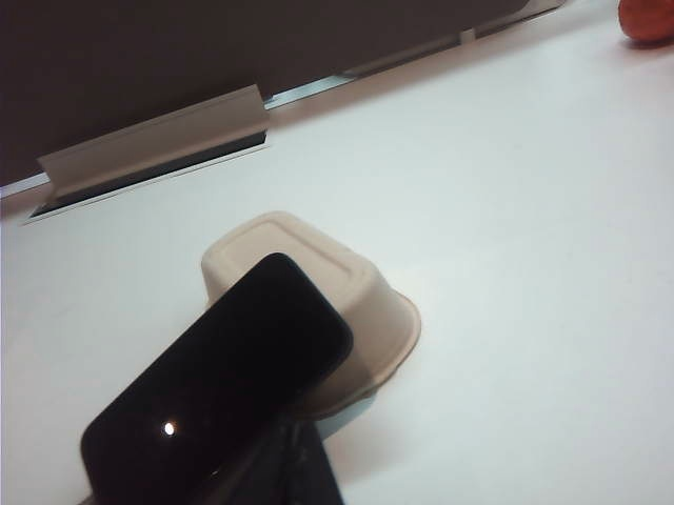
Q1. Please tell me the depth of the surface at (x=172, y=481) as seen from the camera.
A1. about 9.6 inches

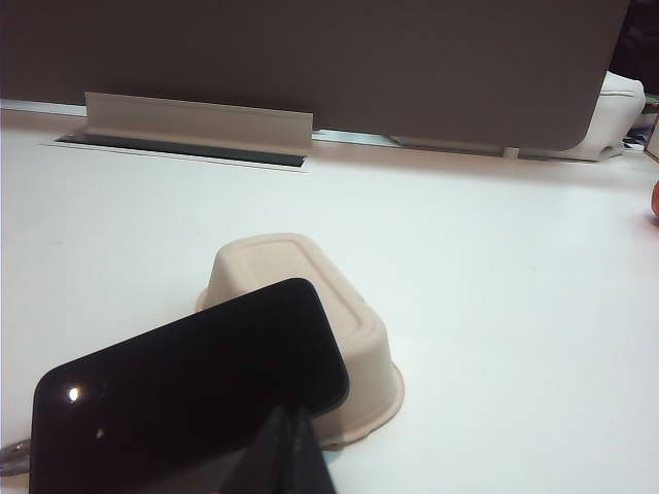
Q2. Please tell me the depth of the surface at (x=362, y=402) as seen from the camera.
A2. about 10.7 inches

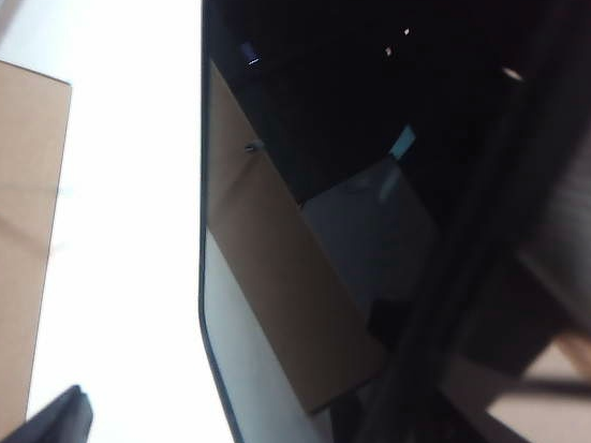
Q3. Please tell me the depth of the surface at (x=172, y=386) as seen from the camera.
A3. about 7.5 inches

